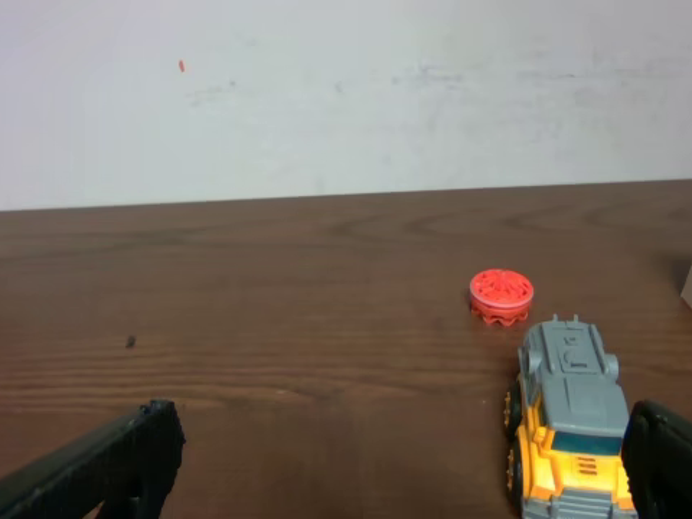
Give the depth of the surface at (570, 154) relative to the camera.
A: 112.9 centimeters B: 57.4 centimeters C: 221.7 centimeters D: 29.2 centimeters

B

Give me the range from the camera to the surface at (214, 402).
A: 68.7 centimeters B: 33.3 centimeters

B

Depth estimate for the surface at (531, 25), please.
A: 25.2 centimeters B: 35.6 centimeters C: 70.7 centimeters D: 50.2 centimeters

D

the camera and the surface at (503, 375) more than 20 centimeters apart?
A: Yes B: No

A

